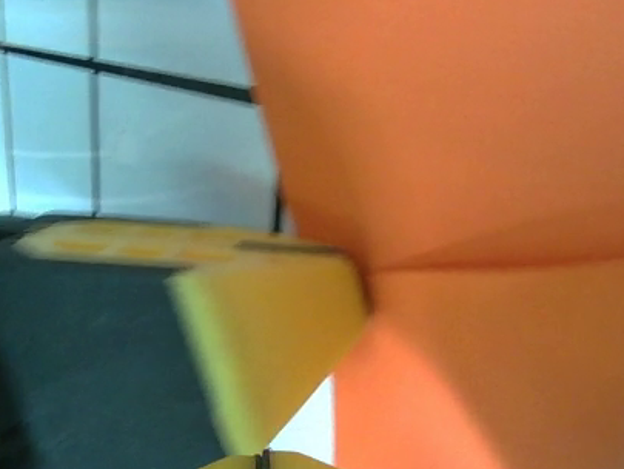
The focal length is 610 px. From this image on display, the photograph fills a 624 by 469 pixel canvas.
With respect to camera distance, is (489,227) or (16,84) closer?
(489,227)

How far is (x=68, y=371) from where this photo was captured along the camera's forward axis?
95mm

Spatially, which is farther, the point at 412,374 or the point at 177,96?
the point at 177,96

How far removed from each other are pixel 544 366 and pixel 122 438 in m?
0.069

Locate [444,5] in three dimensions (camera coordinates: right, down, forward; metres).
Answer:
(0.021, -0.037, 0.102)

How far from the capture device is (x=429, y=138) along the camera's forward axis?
0.107m

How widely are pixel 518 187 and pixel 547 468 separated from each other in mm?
45

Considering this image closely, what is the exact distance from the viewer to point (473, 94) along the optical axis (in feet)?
0.328

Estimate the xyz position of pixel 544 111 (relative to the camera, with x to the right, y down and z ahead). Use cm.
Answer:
(3.3, -1.8, 9.2)

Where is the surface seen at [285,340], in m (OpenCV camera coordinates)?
(-0.005, 0.018, 0.104)

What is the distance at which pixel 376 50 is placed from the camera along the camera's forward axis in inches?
4.43

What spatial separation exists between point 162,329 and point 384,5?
6.8cm

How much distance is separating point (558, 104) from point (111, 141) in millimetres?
148

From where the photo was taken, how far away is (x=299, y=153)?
131mm

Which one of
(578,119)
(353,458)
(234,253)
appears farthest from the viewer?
(353,458)

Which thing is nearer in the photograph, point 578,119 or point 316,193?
point 578,119

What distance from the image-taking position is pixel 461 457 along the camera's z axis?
4.36 inches

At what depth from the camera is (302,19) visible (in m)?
0.125

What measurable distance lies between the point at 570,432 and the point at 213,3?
118 mm

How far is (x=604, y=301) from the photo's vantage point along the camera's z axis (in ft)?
0.293

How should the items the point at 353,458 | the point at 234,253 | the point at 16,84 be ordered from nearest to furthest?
1. the point at 234,253
2. the point at 353,458
3. the point at 16,84

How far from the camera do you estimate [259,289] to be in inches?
3.97

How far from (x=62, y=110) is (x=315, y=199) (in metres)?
0.142
